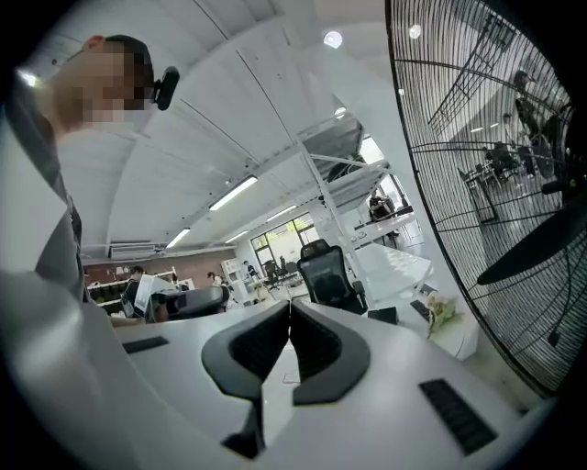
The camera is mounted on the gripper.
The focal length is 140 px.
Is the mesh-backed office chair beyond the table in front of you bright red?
No, that office chair is black.
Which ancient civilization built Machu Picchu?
The Inca
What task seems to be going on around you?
No clear task; the gripper is idle over a table
Estimate the extra distance from the camera to point (338, 284) compared with point (422, 207).
Around 0.78 m.
farther from camera: point (381, 265) or the spot near (384, 316)?
Point (381, 265).
Work out which of point (348, 128) and point (274, 266) is closer to the camera.
Point (348, 128).
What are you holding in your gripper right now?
Nothing; my gripper jaws are empty.
